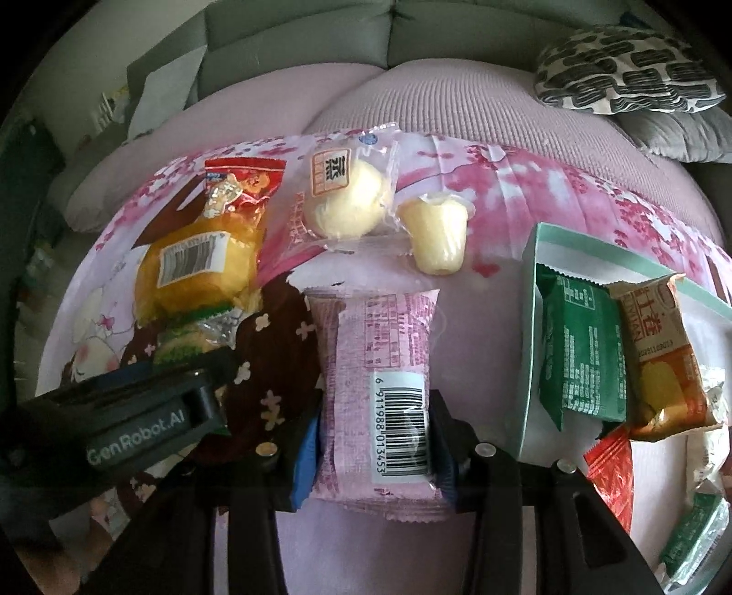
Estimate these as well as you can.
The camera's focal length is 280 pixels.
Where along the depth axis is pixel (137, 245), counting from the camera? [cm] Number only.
20.1
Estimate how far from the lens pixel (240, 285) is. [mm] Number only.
133
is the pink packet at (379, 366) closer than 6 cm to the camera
Nope
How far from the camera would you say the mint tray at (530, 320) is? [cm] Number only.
10.7
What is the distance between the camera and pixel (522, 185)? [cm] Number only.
18.2
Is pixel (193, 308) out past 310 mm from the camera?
Nope
